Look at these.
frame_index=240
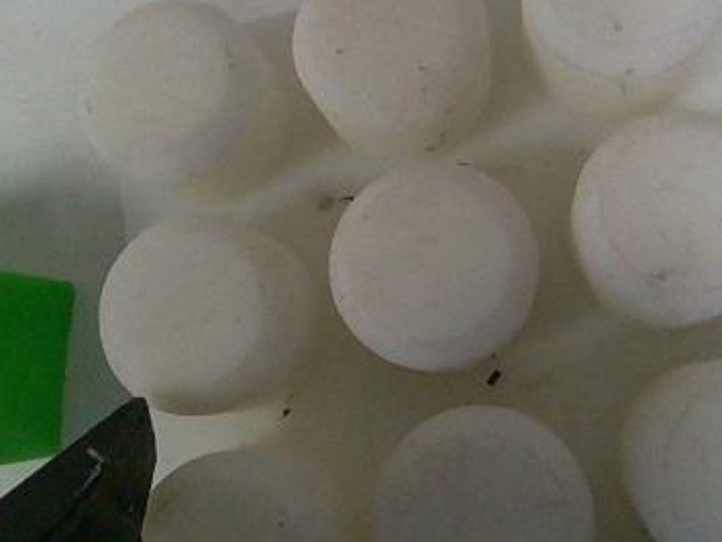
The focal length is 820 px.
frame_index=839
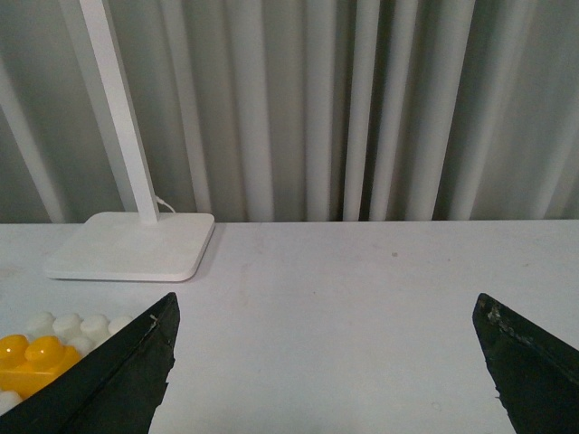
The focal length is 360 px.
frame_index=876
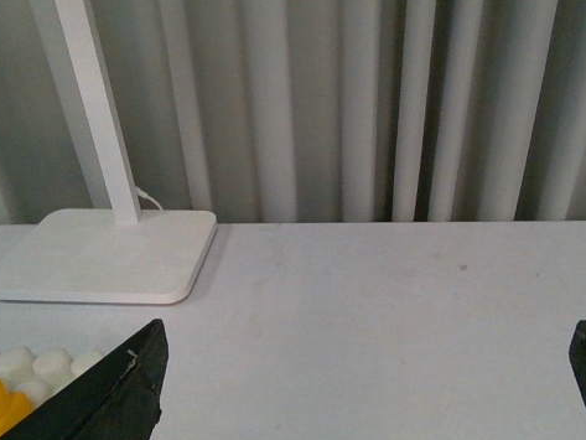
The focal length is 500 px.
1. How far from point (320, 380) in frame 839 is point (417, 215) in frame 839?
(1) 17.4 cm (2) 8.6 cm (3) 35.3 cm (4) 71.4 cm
(3)
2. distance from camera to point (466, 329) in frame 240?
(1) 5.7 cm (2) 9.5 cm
(2)
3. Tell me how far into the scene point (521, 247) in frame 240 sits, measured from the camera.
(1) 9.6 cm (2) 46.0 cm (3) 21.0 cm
(1)
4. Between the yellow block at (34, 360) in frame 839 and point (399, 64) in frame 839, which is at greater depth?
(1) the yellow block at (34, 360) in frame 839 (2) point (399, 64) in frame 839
(2)
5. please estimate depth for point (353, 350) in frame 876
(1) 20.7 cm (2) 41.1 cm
(2)
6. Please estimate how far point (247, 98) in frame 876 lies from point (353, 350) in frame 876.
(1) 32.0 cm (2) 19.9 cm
(1)
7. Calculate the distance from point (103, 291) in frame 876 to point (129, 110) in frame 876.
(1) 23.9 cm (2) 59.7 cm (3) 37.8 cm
(1)
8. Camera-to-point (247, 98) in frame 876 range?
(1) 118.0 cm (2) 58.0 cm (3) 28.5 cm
(2)
